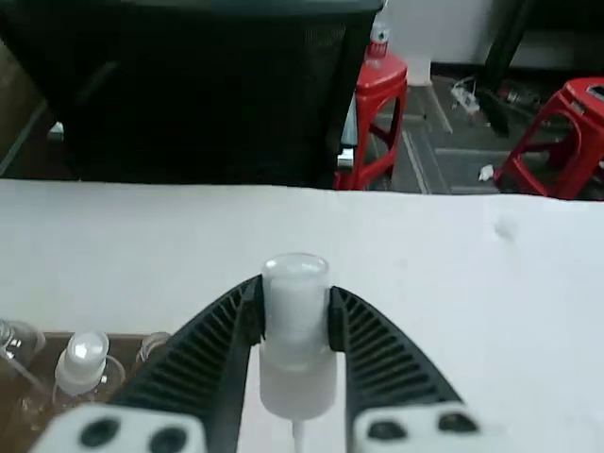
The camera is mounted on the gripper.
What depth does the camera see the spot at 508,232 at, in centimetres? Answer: 48.2 cm
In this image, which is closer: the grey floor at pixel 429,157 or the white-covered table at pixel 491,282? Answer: The white-covered table
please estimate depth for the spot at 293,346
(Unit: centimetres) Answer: 12.9 cm
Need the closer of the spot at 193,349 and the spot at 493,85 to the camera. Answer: The spot at 193,349
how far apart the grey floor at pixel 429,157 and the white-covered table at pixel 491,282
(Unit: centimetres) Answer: 132.7 cm
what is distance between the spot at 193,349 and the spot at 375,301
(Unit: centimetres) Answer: 32.5 cm
